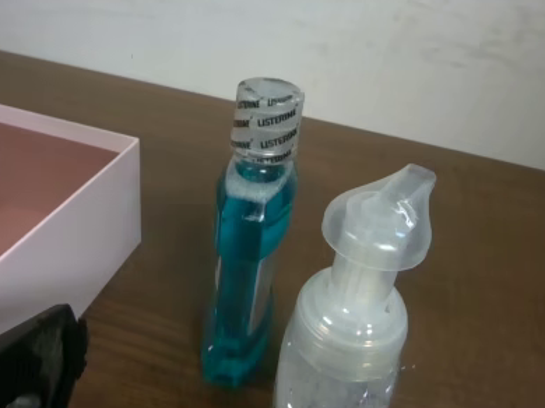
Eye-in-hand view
1. Suppose two copies of the box located at (25, 243) slid sideways at the same speed in opposite directions. Which way, left or right, is the one that exits the photo last going?
1. left
2. right
2
2. Suppose the image were accidentally flipped left-to-right. On which side of centre would the box located at (25, 243) then be, right or left?
1. right
2. left
1
